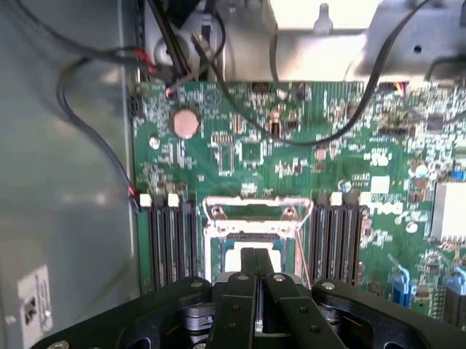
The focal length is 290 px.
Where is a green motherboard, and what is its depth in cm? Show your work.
Position in the image: (209, 170)
Edge pixels: (152, 199), (460, 199)
Size in pixels = 460 − 152 = 308 px
Physical size ≈ 22.1 cm
Depth = focal length × physical size / size in pixels = 290 × 22.1 / 308 = 20.8 cm
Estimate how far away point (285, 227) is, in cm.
21.6
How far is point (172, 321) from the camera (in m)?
0.094
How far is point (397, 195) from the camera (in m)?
0.214
